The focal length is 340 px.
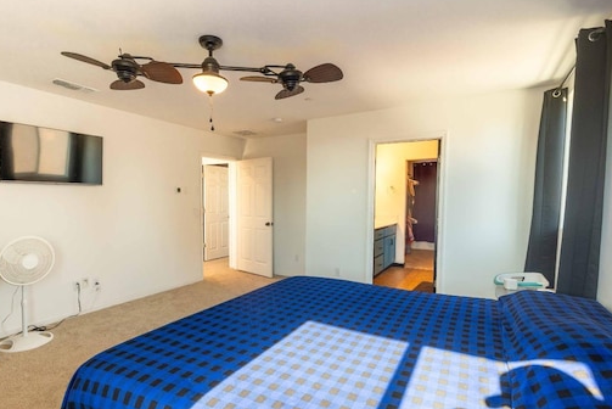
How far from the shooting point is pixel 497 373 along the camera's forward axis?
50.9 inches

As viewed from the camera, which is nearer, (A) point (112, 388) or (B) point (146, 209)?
(A) point (112, 388)

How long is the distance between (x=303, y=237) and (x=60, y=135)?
11.6 ft

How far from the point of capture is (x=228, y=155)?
5716mm

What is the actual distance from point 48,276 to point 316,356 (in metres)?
3.33

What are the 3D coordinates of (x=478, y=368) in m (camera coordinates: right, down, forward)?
(0.67, 0.64, 1.33)

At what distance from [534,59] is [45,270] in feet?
14.5

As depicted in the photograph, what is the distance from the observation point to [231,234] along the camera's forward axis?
20.0 ft

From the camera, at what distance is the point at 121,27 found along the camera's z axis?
207 cm

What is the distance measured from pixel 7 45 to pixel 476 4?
9.91 ft

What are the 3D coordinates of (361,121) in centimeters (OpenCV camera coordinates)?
(67, -101, 425)

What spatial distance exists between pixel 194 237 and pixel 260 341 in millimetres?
3850

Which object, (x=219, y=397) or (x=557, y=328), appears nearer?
(x=219, y=397)

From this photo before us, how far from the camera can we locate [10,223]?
3.00 metres

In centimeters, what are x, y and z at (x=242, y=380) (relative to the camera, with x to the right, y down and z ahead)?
(-23, 63, 116)

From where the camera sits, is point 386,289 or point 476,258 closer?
point 386,289

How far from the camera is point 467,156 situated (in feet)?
12.1

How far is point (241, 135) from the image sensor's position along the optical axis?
18.8 ft

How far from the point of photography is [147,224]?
4.34m

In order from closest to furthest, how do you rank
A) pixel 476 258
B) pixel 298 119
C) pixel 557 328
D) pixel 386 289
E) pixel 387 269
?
pixel 557 328 < pixel 386 289 < pixel 476 258 < pixel 298 119 < pixel 387 269

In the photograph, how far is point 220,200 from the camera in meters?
7.02

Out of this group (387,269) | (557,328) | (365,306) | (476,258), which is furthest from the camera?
(387,269)

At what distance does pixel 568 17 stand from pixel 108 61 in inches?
122
